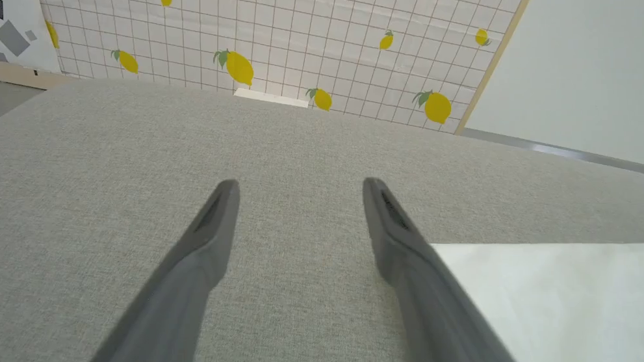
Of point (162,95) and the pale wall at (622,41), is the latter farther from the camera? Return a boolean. True
